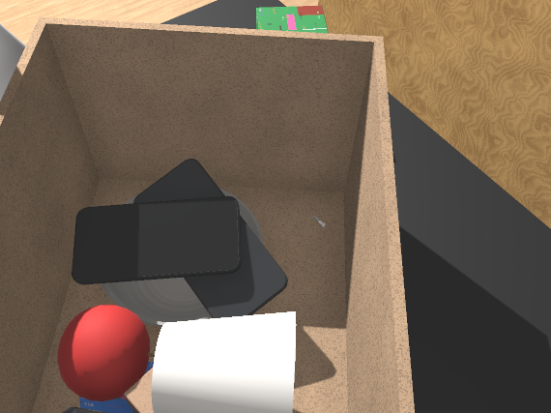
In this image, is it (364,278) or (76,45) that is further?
(76,45)

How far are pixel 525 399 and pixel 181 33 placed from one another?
0.46m

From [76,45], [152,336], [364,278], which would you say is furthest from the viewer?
[152,336]

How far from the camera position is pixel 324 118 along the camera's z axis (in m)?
0.58

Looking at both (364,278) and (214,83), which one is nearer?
(364,278)

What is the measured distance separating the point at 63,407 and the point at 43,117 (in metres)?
0.26

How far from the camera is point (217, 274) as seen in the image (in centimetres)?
52.5

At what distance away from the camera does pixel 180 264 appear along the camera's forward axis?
0.53 meters

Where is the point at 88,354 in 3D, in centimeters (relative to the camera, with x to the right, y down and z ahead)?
(-13.9, 11.0, 43.6)

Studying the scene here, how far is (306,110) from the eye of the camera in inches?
22.62

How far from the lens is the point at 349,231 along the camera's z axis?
23.71 inches

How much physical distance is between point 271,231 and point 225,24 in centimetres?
36.7

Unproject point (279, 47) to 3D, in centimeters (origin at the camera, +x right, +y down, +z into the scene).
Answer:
(0.4, -13.9, 51.3)

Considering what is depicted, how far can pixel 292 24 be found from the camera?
67.3cm

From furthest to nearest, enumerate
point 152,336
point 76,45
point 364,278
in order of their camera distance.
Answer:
point 152,336 → point 76,45 → point 364,278

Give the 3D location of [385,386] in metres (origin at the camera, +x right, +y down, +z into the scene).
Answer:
(0.069, 0.113, 0.368)

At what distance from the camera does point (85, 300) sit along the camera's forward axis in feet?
1.94

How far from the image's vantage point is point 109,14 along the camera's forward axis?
2.08 meters

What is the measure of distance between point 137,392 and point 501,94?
2.063ft

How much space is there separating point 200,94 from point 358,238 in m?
0.20

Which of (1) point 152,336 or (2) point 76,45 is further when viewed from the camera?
(1) point 152,336

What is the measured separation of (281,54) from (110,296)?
10.64 inches

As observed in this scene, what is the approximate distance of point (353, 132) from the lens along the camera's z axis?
0.60 m
